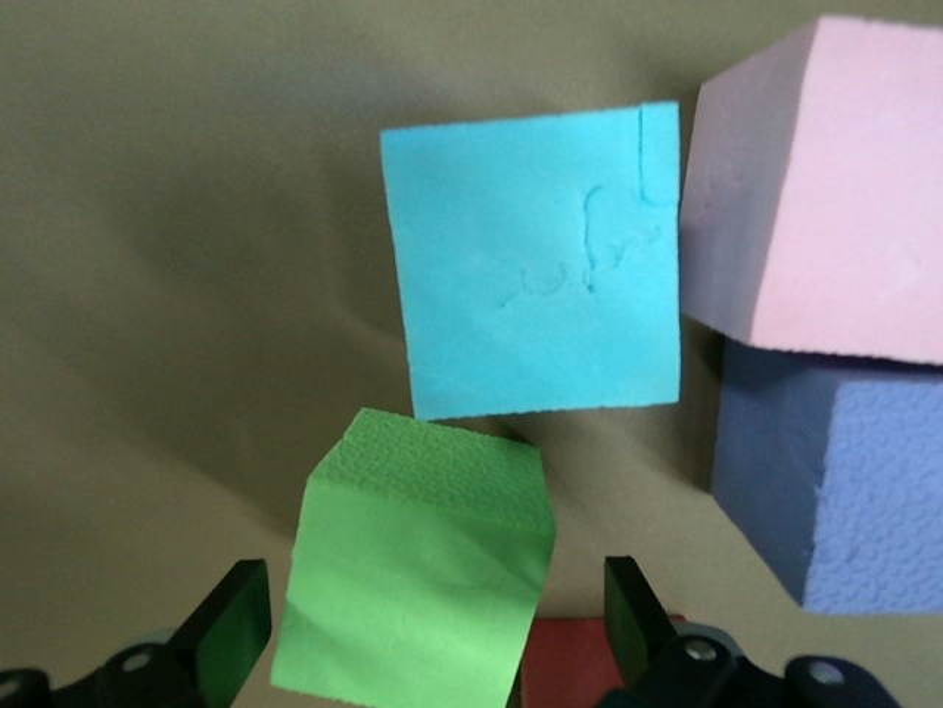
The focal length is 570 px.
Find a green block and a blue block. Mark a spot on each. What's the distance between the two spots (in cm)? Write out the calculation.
Green block: pixel (423, 545), depth: about 12.7 cm
Blue block: pixel (535, 224), depth: about 11.5 cm
Gap in the image plane: about 7.2 cm
Depth gap = 12.7 - 11.5 = 1.2 cm
Straight-line distance = sqrt(gap in the image plane^2 + depth gap^2) = sqrt(7.2^2 + 1.2^2) = 7.3 cm
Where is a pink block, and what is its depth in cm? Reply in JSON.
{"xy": [814, 202], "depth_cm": 11.1}
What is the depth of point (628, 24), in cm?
15.7
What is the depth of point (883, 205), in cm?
11.1
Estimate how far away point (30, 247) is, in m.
0.18
